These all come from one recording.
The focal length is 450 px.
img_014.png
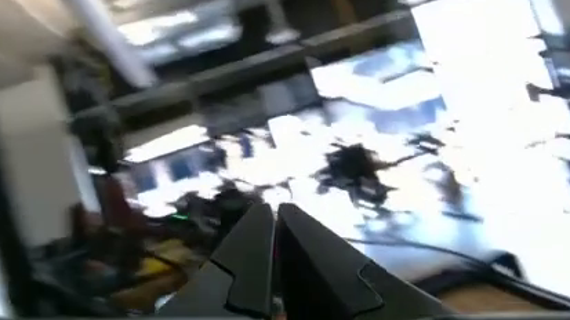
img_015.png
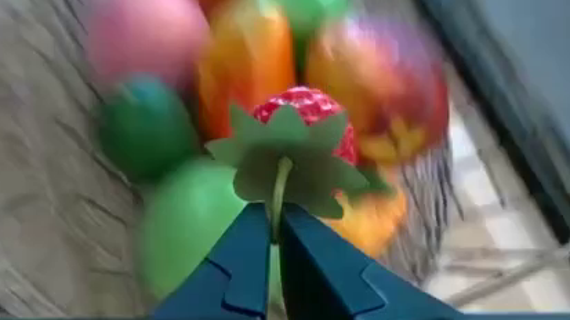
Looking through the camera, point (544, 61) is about 0.46m away.
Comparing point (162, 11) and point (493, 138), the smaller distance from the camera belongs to point (162, 11).
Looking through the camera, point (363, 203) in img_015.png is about 0.26m away.
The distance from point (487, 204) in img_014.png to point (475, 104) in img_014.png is 0.91m.
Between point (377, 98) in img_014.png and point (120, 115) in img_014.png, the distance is 2.48m.
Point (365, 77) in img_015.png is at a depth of 0.24m.
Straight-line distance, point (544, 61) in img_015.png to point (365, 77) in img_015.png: 0.31m.
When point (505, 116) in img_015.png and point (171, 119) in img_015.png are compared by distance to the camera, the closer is point (171, 119) in img_015.png.
